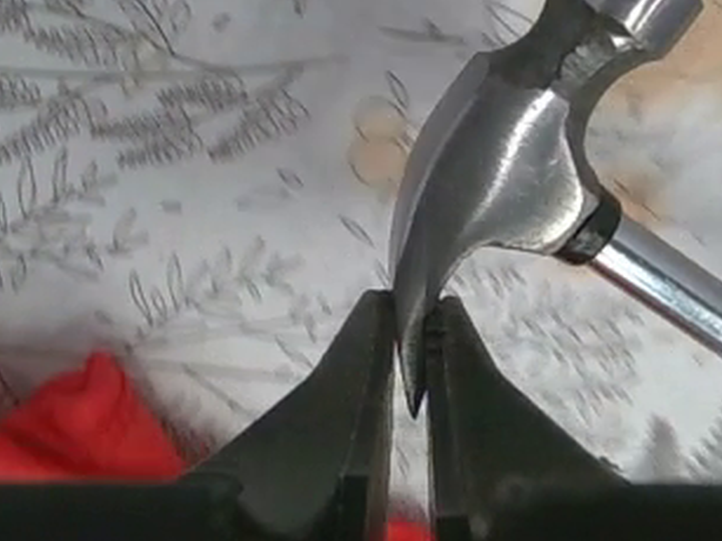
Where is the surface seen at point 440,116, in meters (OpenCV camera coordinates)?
(0.011, -0.022, 0.128)

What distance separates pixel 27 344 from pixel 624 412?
0.12 meters

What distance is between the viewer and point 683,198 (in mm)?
173

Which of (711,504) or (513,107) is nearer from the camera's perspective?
(711,504)

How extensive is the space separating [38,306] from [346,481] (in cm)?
11.1

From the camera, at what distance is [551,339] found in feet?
0.61

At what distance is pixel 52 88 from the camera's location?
15.5 centimetres

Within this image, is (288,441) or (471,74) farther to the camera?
(471,74)

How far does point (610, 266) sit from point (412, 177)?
32 millimetres

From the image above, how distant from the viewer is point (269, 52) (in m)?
0.15

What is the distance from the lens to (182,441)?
18.6 centimetres

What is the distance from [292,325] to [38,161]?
0.179 ft

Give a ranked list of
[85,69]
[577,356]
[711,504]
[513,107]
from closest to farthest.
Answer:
[711,504], [513,107], [85,69], [577,356]

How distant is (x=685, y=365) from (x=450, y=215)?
0.09 m

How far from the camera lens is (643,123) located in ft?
0.54

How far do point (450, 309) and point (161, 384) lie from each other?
0.234 ft

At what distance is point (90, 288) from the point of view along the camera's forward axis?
0.17 m

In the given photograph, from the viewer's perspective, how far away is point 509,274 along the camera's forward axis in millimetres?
178

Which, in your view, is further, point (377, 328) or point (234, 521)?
point (377, 328)

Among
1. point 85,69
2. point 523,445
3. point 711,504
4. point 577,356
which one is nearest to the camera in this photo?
point 711,504

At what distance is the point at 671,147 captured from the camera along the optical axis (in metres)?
0.17

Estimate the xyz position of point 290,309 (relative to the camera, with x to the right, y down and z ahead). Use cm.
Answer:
(-1.3, 0.7, 17.7)

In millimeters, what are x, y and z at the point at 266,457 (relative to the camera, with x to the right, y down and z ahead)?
(-8, 17, 85)
